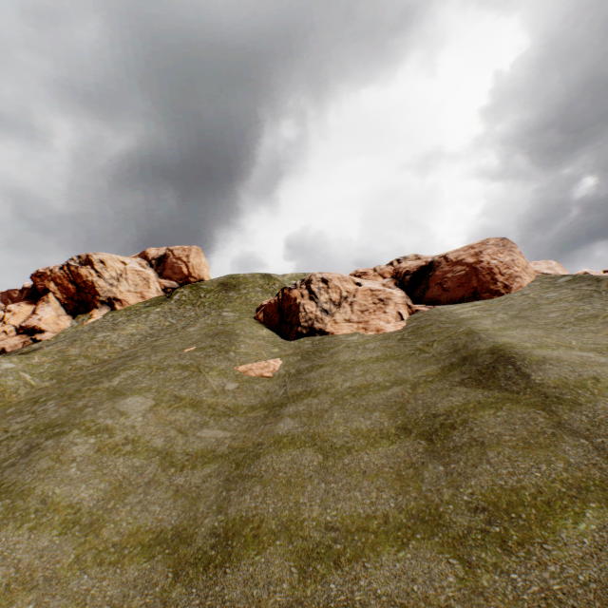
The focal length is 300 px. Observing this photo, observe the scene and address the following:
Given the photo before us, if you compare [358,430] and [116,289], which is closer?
[358,430]

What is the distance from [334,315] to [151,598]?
21154 mm

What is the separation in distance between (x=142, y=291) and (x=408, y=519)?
52.1 meters

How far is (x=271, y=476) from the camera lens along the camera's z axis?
28.9 ft

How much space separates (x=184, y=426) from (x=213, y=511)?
601 cm

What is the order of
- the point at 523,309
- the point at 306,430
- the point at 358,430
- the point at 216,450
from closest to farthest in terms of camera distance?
1. the point at 358,430
2. the point at 306,430
3. the point at 216,450
4. the point at 523,309

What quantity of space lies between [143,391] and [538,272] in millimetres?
60204

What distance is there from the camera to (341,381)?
13.8 meters

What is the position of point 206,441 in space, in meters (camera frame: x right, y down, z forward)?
(-3.90, 5.50, 12.17)

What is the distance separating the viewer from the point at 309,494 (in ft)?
25.7

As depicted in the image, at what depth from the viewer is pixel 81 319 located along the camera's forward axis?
43.6 meters

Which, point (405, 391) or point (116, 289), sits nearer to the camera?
point (405, 391)

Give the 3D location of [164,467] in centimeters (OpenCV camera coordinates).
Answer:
(-500, 588, 1091)

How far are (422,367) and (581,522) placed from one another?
8.25 meters

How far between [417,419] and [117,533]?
30.0 feet

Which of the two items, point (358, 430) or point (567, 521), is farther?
point (358, 430)

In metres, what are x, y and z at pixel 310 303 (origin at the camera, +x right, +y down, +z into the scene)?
(0.56, -0.04, 27.39)

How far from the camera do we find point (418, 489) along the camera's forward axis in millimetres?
6957

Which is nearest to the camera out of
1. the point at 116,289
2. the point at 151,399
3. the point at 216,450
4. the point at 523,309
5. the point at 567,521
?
the point at 567,521

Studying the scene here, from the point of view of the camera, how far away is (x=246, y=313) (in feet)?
114

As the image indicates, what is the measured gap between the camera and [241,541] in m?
7.00

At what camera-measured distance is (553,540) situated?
499 cm

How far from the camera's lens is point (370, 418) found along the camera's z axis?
414 inches
